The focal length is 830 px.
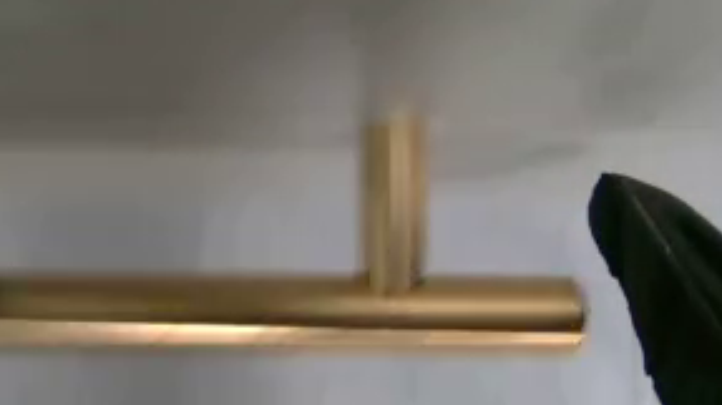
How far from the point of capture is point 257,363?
1.795 ft

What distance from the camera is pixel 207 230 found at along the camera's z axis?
547mm

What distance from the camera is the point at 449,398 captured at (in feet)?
1.865

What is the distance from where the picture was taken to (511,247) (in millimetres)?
579

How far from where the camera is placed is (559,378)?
22.87 inches

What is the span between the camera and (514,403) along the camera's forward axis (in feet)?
1.889

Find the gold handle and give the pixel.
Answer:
(66,303)
